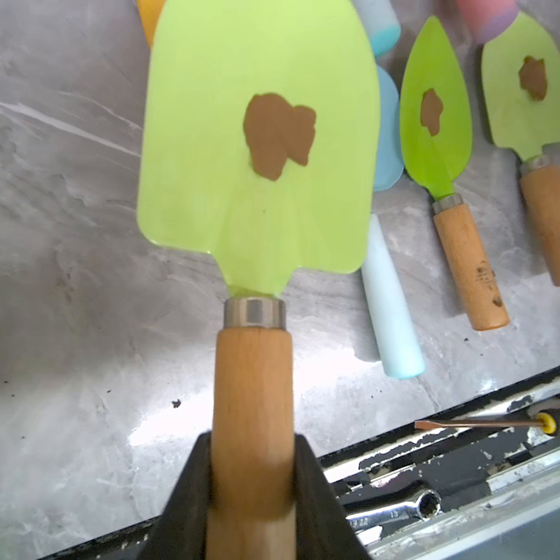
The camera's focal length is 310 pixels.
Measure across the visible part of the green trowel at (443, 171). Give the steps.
True size ≈ 18.7 cm
Opposite edges: (418, 34), (472, 325)
Apparent size = √((472 − 418)² + (325 − 34)²) = 296 px
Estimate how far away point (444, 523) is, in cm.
23.1
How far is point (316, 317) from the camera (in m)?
0.22
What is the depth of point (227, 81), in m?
0.09
